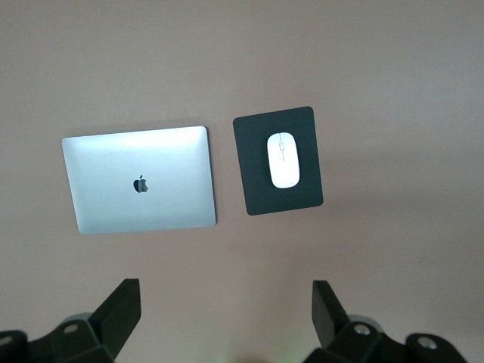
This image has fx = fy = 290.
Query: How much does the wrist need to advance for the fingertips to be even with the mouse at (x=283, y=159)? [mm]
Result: Only counting the approach direction, the mouse at (x=283, y=159) is forward of the fingertip plane by 428 mm.
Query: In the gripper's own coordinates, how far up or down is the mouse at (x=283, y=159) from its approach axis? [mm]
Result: The up/down offset of the mouse at (x=283, y=159) from the tool axis, in the tool frame, is 74 mm up.
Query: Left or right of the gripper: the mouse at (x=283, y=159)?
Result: In the photo, the mouse at (x=283, y=159) is found to the right of the gripper.
